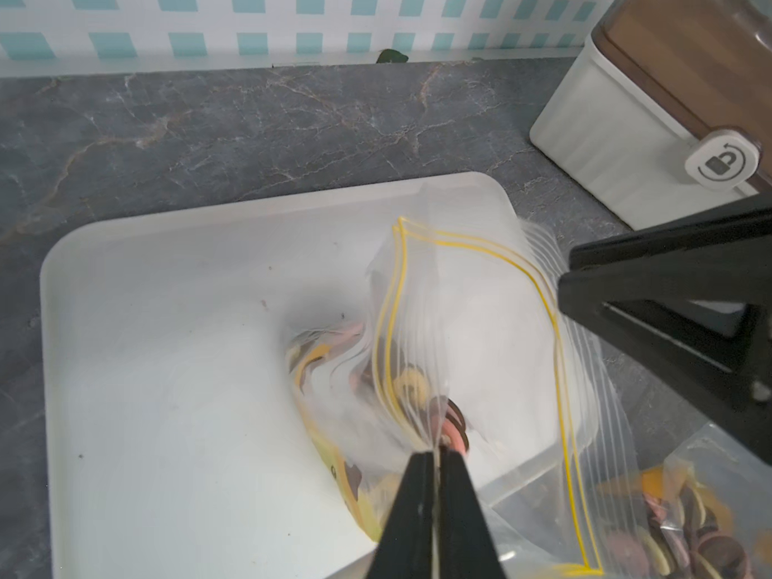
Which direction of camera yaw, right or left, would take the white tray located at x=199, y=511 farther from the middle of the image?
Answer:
right
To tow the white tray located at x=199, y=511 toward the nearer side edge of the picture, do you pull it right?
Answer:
no
